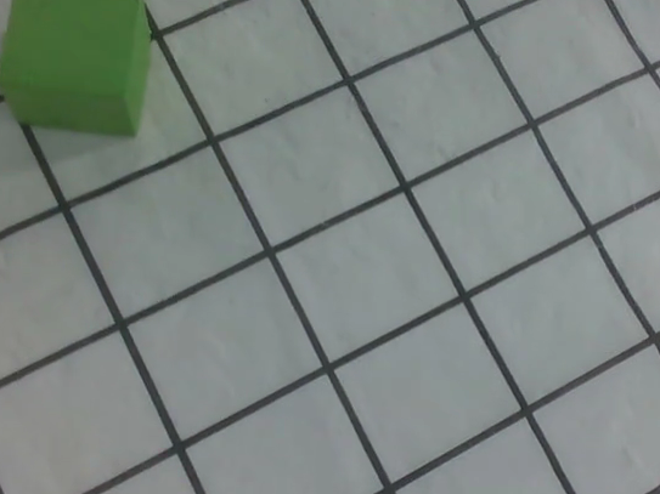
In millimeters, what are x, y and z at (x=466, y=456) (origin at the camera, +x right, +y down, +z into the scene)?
(42, 65, 340)

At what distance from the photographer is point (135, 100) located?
1.128 feet

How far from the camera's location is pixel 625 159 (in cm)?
37.0

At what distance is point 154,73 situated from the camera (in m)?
0.36

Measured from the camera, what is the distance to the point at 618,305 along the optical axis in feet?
1.17

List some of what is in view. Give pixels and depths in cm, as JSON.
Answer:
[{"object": "green cube", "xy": [73, 55], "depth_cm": 32.3}]

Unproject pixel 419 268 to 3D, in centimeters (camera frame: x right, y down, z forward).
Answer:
(2.9, 0.7, 35.4)

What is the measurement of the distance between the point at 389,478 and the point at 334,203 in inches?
3.50

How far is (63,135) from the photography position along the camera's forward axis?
0.36 m

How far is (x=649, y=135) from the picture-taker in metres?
0.37

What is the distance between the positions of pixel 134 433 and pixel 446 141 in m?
0.14

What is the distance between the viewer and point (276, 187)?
35.7cm

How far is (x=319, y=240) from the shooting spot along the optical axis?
13.94 inches

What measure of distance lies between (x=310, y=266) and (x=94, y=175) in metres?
0.07
